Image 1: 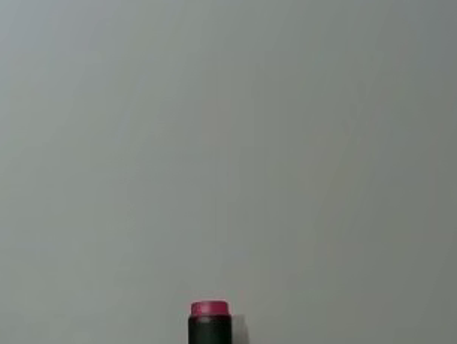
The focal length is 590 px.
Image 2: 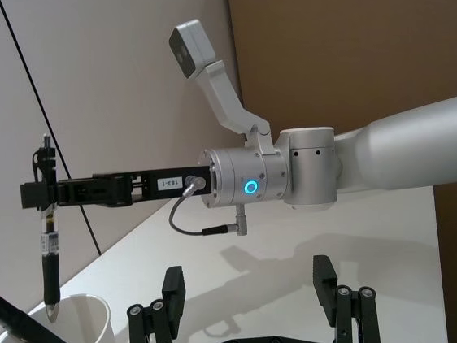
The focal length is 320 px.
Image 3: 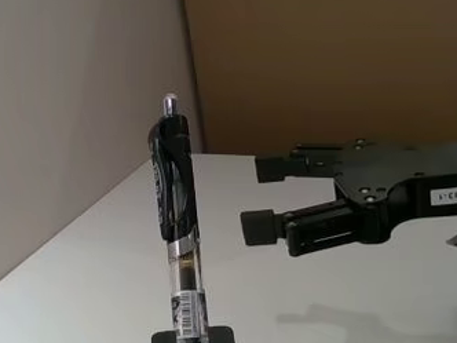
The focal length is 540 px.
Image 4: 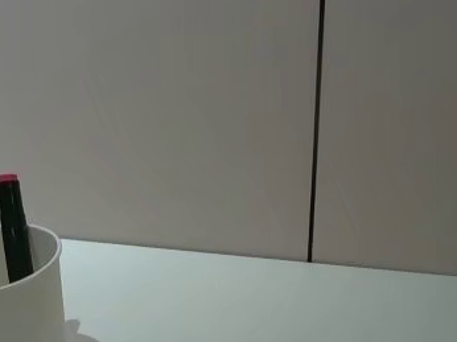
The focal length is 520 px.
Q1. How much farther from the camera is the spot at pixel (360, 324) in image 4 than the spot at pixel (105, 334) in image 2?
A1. 0.191 m

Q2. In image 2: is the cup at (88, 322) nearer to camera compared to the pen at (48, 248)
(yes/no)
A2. no

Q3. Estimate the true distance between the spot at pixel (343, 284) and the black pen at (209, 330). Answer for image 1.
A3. 0.073 m

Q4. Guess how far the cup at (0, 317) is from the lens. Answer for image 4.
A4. 0.314 m

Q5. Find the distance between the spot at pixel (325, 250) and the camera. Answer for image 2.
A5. 0.488 m

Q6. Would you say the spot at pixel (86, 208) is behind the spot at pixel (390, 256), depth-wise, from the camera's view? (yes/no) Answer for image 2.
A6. yes

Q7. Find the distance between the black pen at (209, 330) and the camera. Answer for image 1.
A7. 0.165 m

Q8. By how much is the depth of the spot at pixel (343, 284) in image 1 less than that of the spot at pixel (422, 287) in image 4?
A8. 0.279 m

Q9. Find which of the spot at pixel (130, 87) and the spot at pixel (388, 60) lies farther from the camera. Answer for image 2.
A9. the spot at pixel (388, 60)

